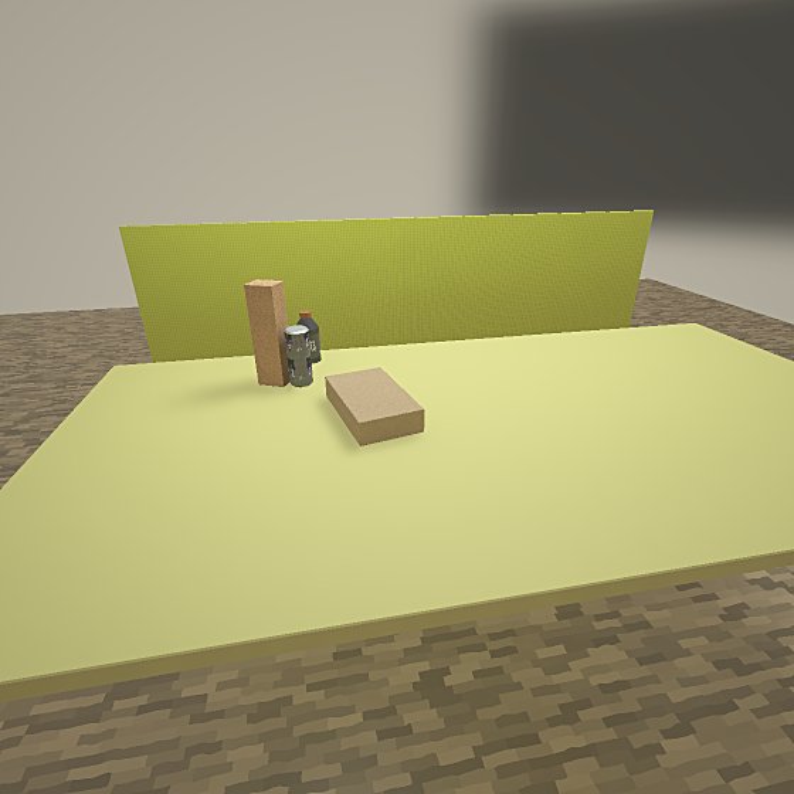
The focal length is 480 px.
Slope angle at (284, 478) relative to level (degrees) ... 0
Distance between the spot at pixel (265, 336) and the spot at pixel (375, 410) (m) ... 0.340
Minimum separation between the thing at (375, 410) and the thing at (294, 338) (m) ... 0.073
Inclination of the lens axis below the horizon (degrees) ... 26
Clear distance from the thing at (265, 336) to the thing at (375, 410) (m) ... 0.117
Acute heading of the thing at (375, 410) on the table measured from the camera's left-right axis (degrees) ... 67
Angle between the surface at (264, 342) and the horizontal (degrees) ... 90
